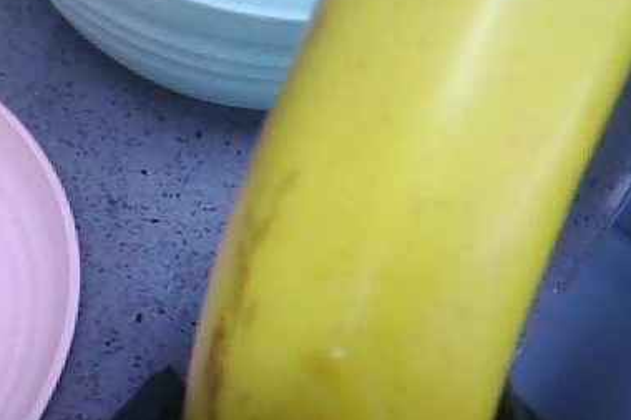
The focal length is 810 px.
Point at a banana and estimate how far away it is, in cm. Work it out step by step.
Pixel: (437, 118)
Endpoints: (228, 227), (522, 323)
Span in the image = √((522 − 228)² + (323 − 227)²) = 309 px
Actual span ≈ 3.6 cm
Depth = focal length × actual span / span in the image = 810 × 3.6 / 309 = 9.4 cm
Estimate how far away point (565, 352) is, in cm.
126.2
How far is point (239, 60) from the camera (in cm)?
24.2
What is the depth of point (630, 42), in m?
0.096
